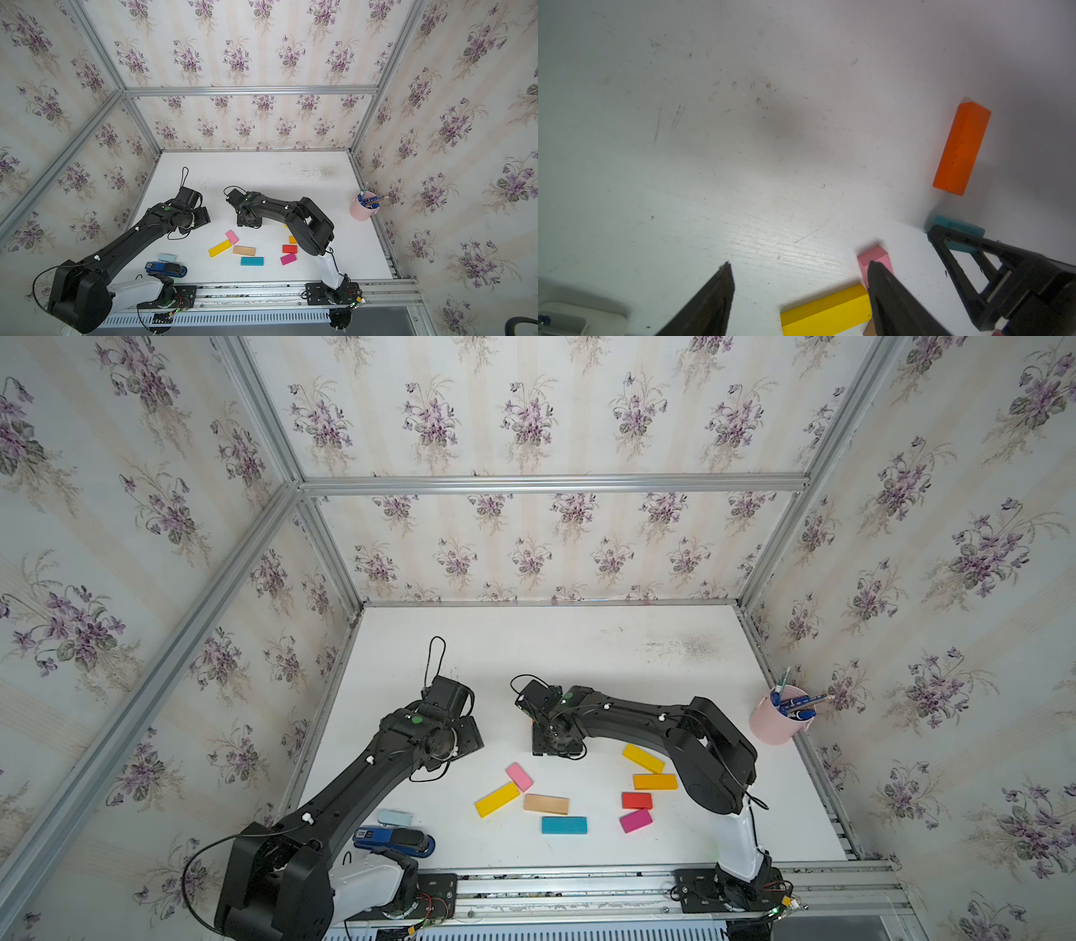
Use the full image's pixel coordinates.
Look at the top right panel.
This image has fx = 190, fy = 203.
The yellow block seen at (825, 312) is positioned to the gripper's right.
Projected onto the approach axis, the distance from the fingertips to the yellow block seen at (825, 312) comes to 4cm.
